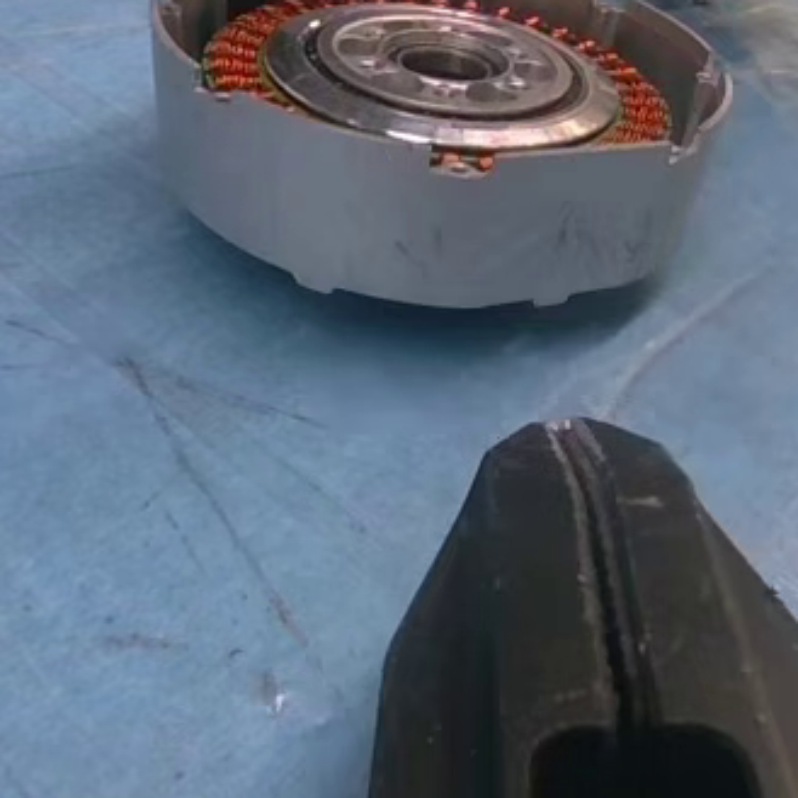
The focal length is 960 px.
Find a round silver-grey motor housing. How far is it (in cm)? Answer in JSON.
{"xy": [333, 187], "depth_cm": 12.6}
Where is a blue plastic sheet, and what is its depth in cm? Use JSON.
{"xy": [69, 508], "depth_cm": 11.2}
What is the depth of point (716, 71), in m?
0.161
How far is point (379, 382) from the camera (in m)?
0.137
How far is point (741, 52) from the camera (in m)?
0.263
